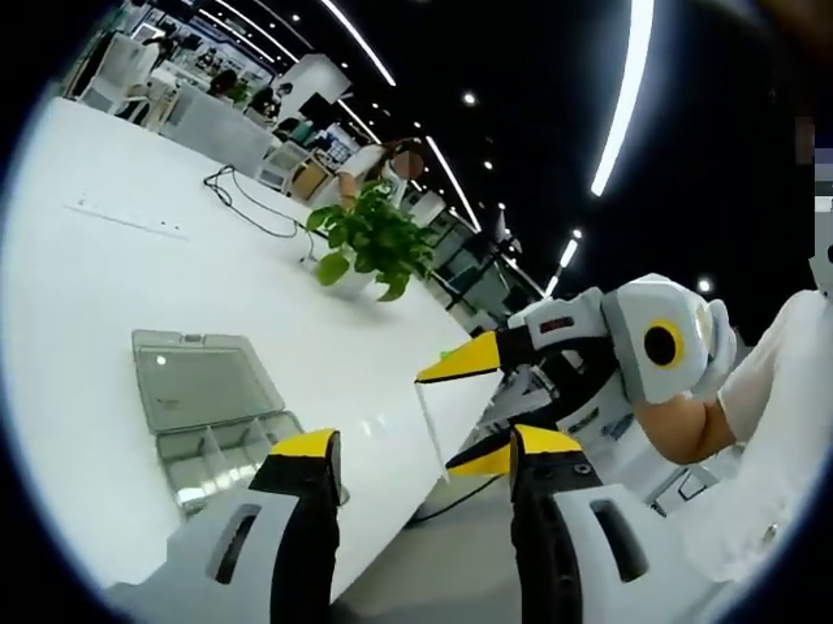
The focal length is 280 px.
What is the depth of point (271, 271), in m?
0.53
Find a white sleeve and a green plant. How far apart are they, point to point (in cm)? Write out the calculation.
White sleeve: pixel (359, 163), depth ≈ 137.2 cm
Green plant: pixel (374, 234), depth ≈ 63.2 cm
Offset in the image plane ≈ 69.8 cm
Depth offset = 137.2 - 63.2 = 74.0 cm
Total distance = √(offset in the image plane² + depth offset²) = √(69.8² + 74.0²) = 101.7 cm
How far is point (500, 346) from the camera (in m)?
0.15
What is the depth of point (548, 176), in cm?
340.0
